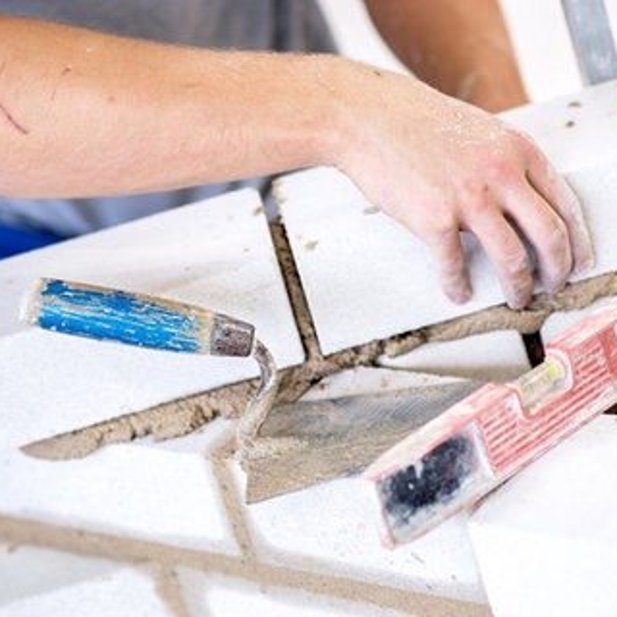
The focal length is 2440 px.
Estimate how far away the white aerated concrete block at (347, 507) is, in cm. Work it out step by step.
Endpoints: (245, 513), (466, 515)
True size ≈ 13.0 cm
Size in pixels = √((466 − 245)² + (515 − 513)²) = 221 px
Depth = focal length × true size ÷ size in pixels = 2440 × 13.0 ÷ 221 = 143.5 cm
